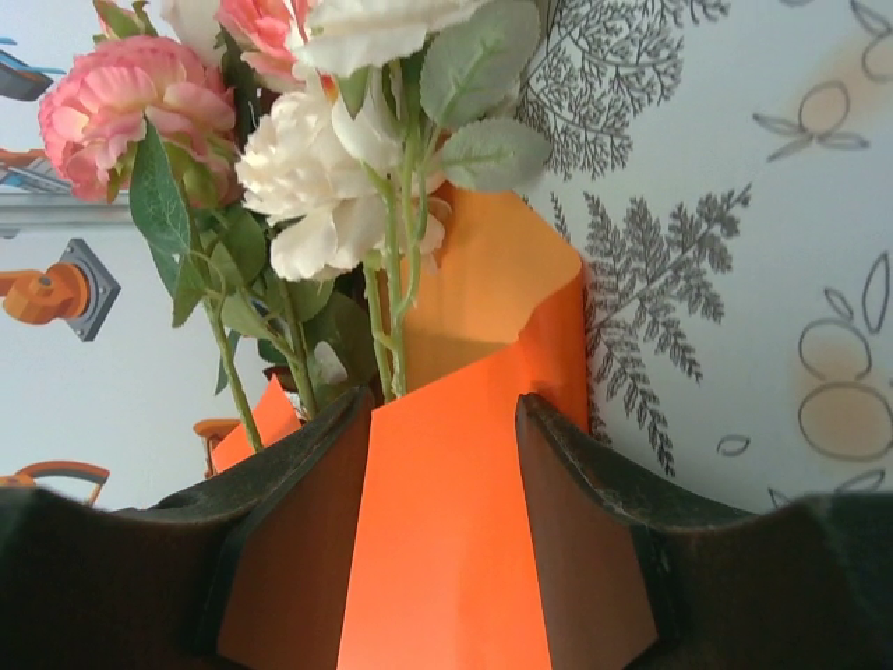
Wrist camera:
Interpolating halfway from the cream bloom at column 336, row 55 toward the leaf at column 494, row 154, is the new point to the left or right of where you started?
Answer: right
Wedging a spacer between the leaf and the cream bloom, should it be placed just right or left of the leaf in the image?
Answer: left
